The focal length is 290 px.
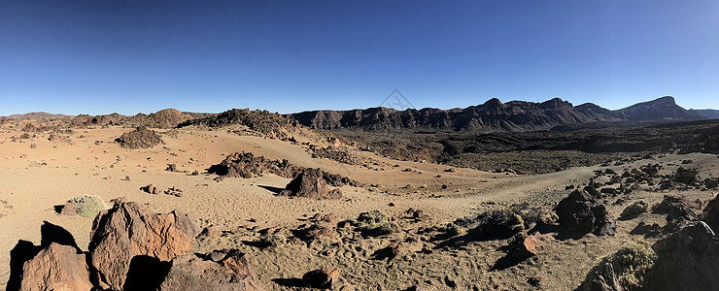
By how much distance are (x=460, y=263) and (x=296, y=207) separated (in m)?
9.43

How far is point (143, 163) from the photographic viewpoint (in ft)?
80.1

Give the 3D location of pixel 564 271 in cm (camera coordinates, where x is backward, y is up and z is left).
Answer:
(-740, -323, -525)

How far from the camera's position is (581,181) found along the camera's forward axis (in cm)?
2139

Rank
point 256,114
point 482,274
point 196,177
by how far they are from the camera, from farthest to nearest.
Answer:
1. point 256,114
2. point 196,177
3. point 482,274

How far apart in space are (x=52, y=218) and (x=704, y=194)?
2591cm

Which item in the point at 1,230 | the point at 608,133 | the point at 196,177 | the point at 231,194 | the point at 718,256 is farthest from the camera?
the point at 608,133

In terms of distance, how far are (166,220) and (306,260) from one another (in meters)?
4.00

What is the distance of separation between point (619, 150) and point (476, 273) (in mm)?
61966

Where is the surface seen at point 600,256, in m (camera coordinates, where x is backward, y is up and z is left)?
(-7.64, -2.95, -6.39)

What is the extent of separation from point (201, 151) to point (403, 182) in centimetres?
2222

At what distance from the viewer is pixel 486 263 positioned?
8430 mm

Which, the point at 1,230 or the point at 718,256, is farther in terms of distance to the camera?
the point at 1,230

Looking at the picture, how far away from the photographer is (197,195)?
16.0m

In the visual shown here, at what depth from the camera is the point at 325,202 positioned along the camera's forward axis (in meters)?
16.9

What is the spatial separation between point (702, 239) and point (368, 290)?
656 cm

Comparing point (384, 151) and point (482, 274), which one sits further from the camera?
point (384, 151)

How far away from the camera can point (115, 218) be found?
253 inches

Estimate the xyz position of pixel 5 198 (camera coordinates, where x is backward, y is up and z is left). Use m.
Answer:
(-11.68, -2.14, 14.34)

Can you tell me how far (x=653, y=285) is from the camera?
17.4 feet

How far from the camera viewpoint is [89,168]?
19297mm

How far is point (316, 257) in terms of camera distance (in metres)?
9.16

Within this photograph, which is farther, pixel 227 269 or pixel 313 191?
pixel 313 191
